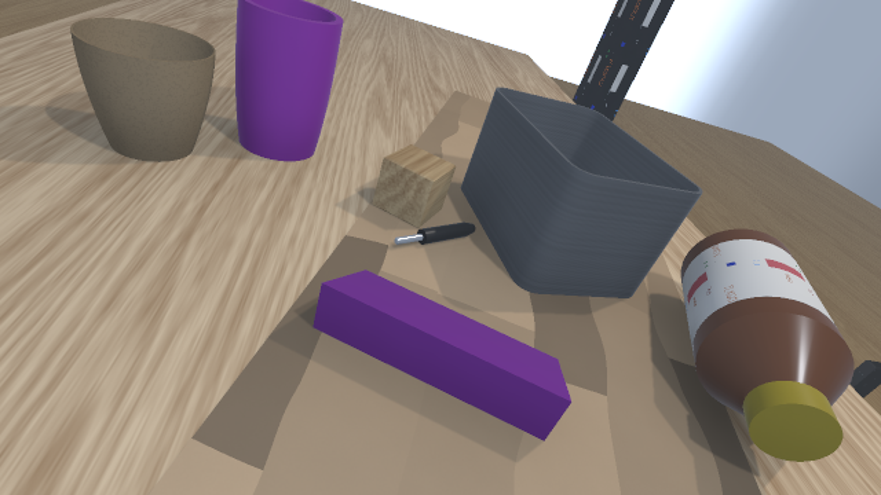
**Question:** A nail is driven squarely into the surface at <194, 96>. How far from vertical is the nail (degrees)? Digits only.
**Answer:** 82

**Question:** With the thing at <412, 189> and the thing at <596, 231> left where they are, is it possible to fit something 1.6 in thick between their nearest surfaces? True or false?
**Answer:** False.

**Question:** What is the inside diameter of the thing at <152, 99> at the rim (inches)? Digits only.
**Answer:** 2.4

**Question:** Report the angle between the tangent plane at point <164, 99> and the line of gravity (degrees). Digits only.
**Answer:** 8

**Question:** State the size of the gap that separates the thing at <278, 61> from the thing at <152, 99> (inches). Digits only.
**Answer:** 0.5

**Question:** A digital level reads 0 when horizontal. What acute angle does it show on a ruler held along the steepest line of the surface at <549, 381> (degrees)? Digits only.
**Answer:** 26

